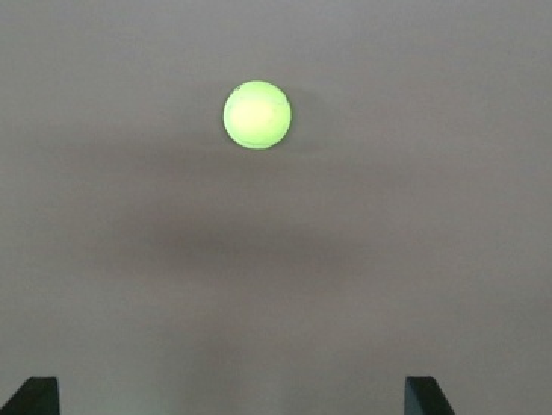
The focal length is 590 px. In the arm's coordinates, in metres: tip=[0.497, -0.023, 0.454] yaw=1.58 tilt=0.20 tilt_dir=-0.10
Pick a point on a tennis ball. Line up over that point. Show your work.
Tennis ball: pixel (257, 112)
Going straight down, the gripper lands at: (268, 106)
Gap right in the image ≈ -0.009 m
Gap up in the image ≈ -0.006 m
Image right, in the arm's axes = (cos(yaw), sin(yaw)) = (cos(1.58), sin(1.58)) = (-0.009, 1.000)
Image up, in the arm's axes = (-sin(yaw), cos(yaw)) = (-1.000, -0.009)
Move = gap right × image right + gap up × image up = -0.009 × (-0.009, 1.000) + (-0.006) × (-1.000, -0.009) = (0.006, -0.009) m
New position = tip + move = (0.497, -0.023) + (0.006, -0.009) = (0.503, -0.032) m
Length of the move = √(0.006² + (-0.009)²) = 0.011 m
Lined up already (within 0.02 m)? 0.011 < 0.02, so yes
